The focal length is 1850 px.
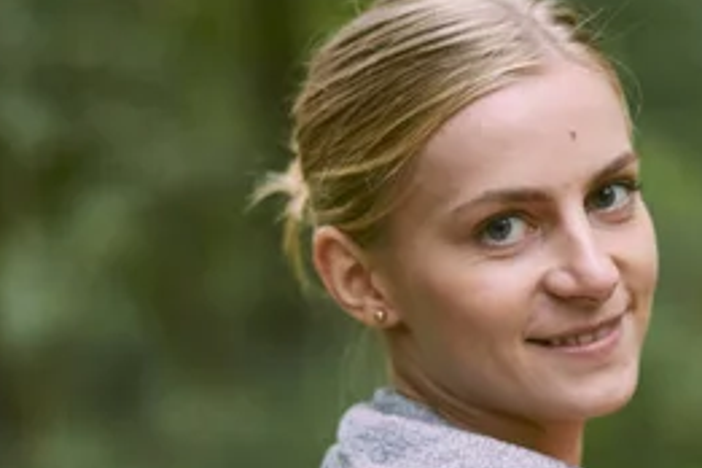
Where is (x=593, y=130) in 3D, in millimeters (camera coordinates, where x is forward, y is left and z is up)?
(1797, -237, 101)

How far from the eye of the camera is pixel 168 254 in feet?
50.2

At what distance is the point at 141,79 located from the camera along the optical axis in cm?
1159

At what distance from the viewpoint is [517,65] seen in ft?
5.86

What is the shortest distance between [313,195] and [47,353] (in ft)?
41.7

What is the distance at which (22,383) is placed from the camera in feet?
38.5

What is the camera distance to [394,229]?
5.95 ft

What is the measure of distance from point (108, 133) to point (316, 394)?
2082 mm

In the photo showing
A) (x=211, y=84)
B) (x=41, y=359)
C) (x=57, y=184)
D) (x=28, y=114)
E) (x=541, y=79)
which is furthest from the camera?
(x=211, y=84)

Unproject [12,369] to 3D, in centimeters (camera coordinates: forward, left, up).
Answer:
(1159, 209, -84)

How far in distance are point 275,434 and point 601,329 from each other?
977 centimetres

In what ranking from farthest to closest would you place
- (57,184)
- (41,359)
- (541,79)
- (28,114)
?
(41,359), (57,184), (28,114), (541,79)

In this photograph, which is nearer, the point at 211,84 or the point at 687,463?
the point at 687,463

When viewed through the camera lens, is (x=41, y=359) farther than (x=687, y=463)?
Yes

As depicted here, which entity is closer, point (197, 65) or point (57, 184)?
point (57, 184)

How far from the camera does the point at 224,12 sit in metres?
16.3

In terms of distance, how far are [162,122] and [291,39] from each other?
1354 millimetres

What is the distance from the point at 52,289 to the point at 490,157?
16.2 metres

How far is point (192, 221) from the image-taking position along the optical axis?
14.9 metres

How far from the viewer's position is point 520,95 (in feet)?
5.82

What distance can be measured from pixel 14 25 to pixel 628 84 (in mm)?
7791

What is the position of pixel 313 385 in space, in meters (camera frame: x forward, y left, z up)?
(11.88, 0.24, -0.97)

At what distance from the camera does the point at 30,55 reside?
10.0 m
